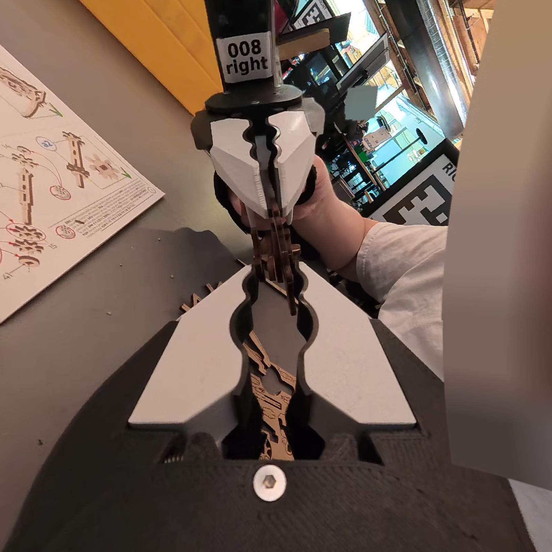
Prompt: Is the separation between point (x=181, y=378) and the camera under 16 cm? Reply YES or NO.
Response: YES

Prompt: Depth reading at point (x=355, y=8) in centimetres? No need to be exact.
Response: 502 cm

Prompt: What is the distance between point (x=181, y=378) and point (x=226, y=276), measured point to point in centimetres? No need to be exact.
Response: 17 cm

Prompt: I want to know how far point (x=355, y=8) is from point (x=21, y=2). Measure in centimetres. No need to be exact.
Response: 665 cm

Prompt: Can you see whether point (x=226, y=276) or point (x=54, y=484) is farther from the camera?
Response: point (x=226, y=276)

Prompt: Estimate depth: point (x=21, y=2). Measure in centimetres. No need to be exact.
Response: 23 cm

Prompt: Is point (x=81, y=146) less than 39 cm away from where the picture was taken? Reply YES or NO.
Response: YES

